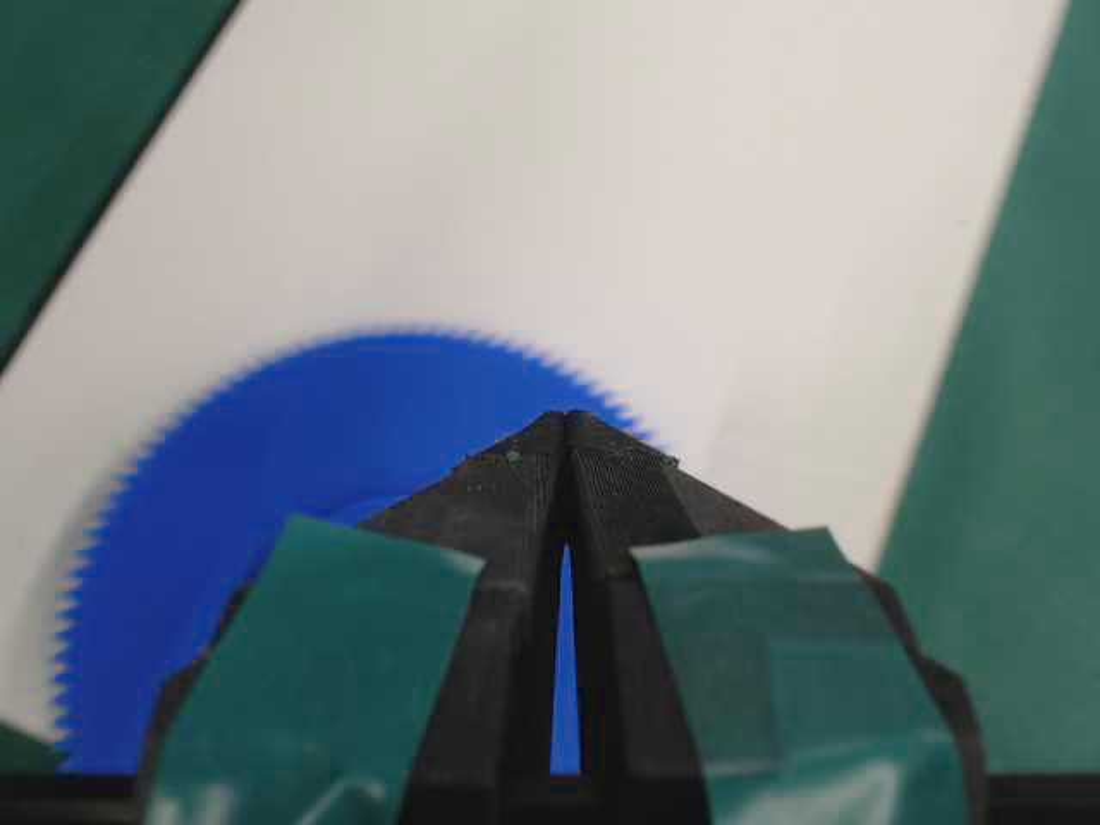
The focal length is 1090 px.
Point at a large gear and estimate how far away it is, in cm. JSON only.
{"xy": [294, 480], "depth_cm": 25.8}
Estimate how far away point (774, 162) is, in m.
0.289
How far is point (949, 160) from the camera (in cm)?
28.9
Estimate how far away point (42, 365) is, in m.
0.258
